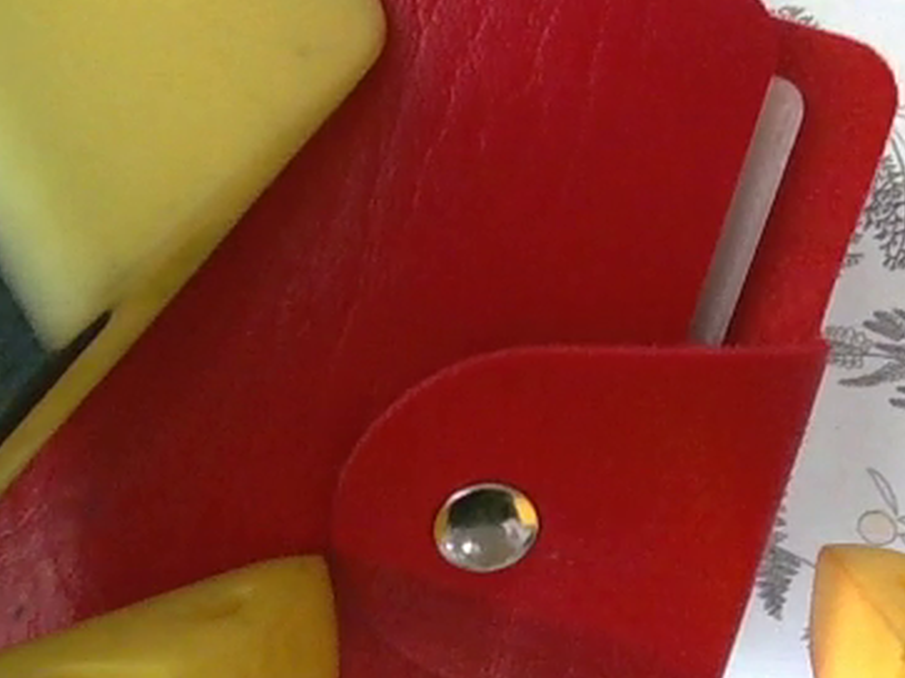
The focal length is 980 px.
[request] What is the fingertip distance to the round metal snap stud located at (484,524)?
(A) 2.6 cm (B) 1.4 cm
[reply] B
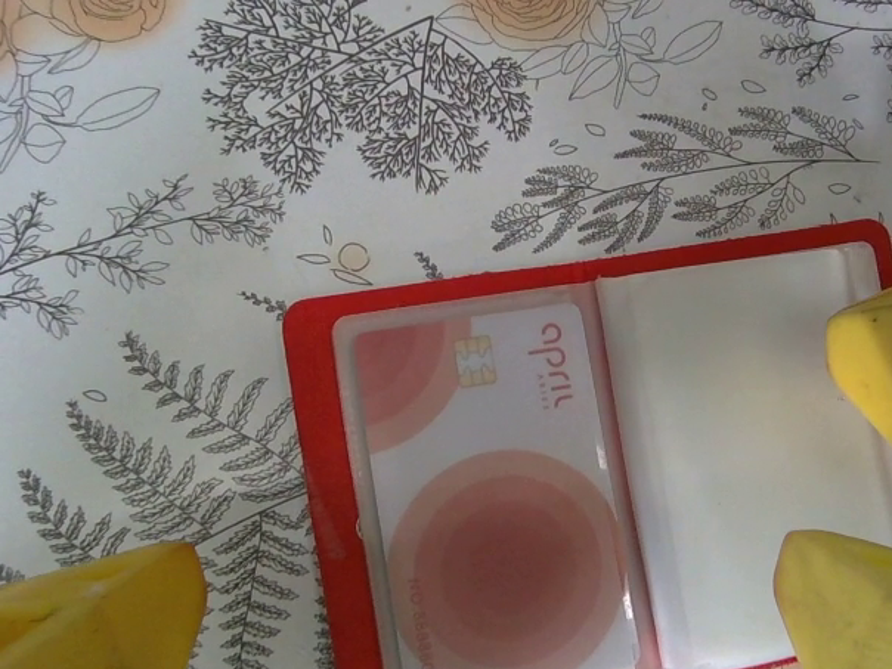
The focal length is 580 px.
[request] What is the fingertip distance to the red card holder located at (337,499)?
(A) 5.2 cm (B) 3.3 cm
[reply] A
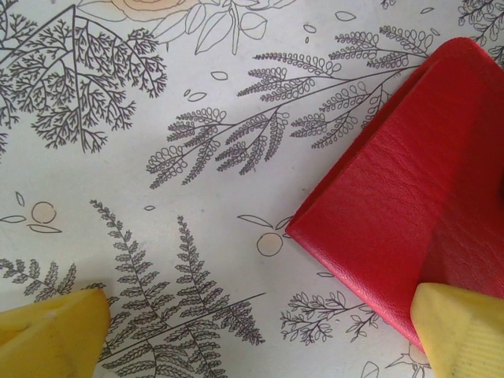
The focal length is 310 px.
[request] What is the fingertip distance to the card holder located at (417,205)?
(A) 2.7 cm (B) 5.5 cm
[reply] B
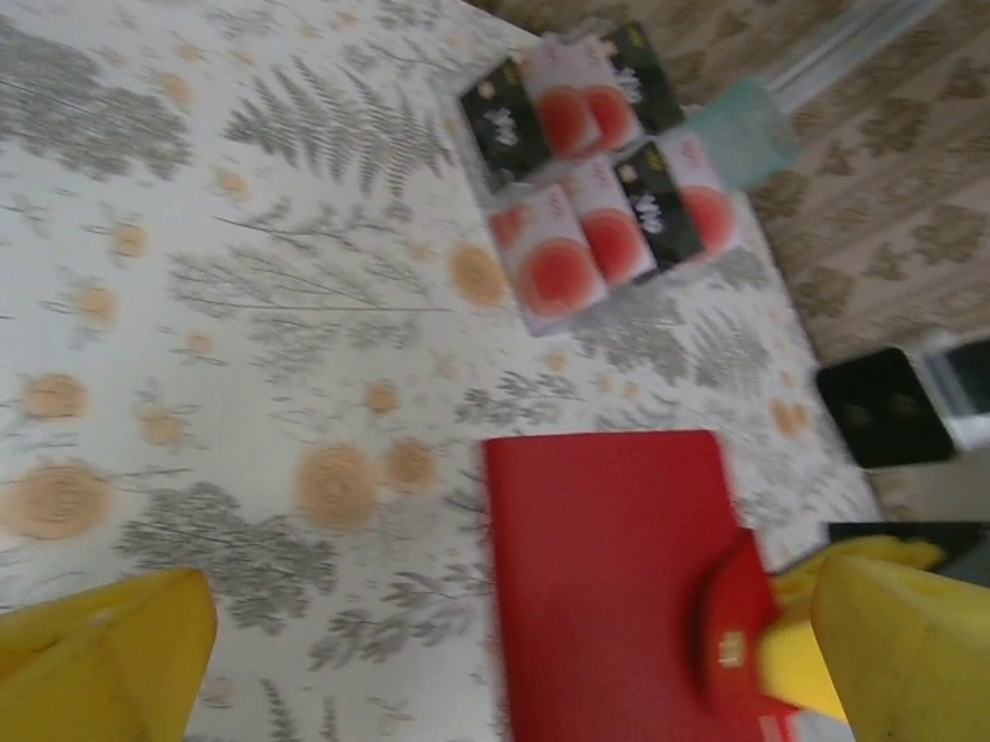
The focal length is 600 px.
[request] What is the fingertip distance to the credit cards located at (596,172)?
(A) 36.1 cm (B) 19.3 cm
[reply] A
